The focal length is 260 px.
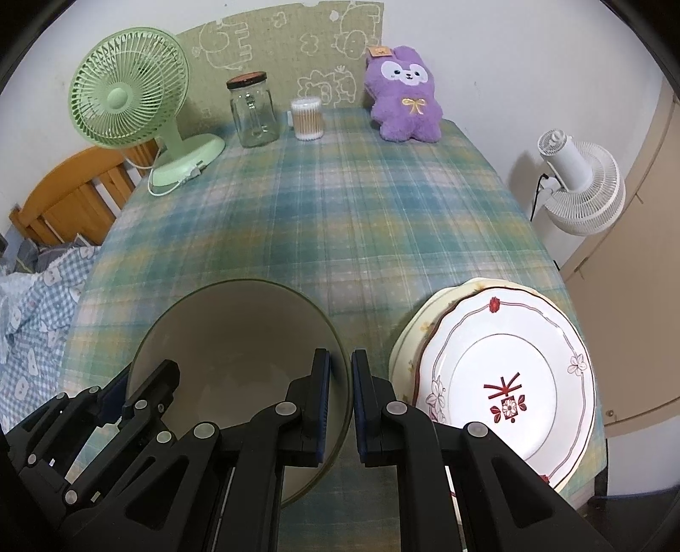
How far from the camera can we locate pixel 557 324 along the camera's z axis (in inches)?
6.74

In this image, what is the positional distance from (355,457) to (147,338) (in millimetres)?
171

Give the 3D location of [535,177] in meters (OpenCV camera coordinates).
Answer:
(0.645, -0.372, 0.615)

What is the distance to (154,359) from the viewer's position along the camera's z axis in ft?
0.407

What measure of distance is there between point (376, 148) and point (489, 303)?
0.335 meters

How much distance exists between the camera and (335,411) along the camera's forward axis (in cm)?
10.5

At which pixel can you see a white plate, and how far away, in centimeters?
(502,374), 17.8 centimeters

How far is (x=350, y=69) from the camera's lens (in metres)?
0.399

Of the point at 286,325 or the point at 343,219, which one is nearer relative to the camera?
the point at 286,325

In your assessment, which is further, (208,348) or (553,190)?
(553,190)

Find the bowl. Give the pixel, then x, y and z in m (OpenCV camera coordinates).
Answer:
(238,336), at (-0.062, 0.028, 0.152)

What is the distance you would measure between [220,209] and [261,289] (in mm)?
249

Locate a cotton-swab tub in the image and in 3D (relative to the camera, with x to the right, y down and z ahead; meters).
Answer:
(307, 119), at (-0.053, -0.298, 0.383)

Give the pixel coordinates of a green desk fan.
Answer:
(128, 98)

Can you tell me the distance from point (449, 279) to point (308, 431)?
231 millimetres

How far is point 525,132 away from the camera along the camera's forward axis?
48.7 centimetres

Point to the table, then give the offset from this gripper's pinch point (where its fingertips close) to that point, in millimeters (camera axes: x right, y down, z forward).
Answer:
[340, 221], offset (2, -119, 175)

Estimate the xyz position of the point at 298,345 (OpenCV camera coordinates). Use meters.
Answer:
(-0.022, 0.030, 0.142)

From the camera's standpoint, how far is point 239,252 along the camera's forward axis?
286 millimetres

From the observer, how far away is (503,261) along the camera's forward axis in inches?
10.56

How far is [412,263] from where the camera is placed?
269 mm

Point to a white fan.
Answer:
(582, 191)

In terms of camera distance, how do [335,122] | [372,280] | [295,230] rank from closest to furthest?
[372,280] < [295,230] < [335,122]
